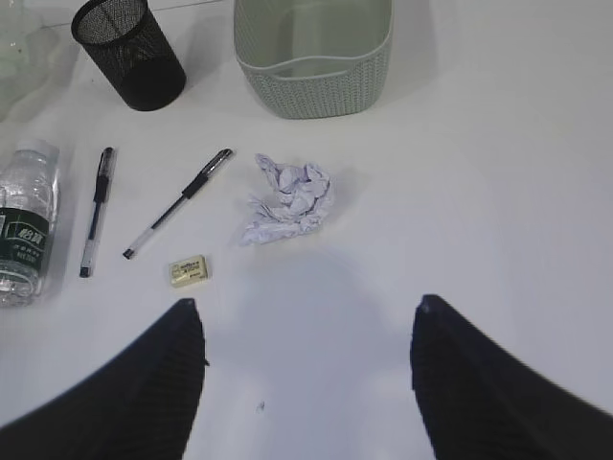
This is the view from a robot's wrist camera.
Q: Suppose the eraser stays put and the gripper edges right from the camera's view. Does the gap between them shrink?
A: no
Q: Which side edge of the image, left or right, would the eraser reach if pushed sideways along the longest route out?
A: right
